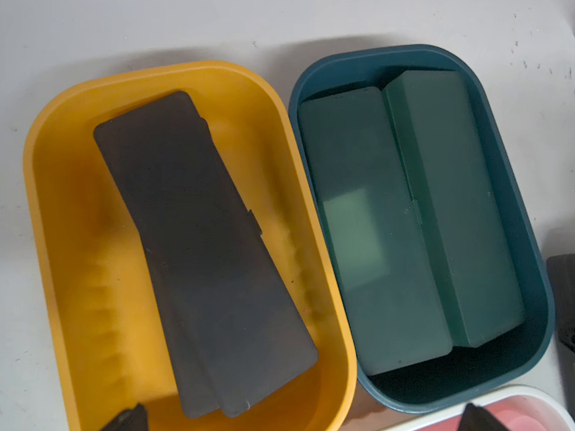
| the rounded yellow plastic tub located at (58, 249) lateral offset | left by 15 cm |
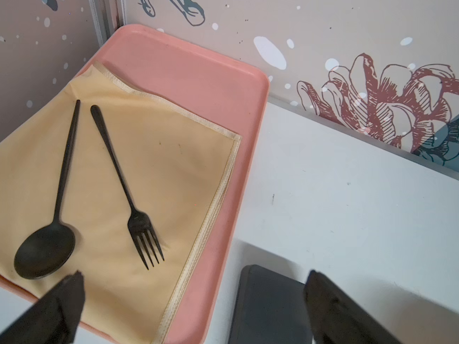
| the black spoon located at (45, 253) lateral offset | left by 14 cm |
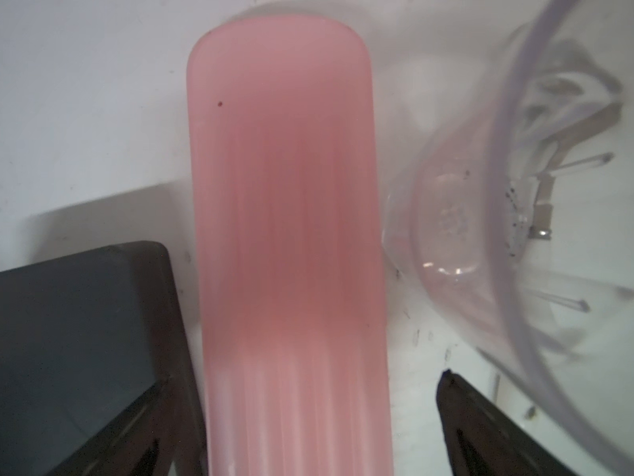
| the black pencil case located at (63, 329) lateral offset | left by 10 cm |
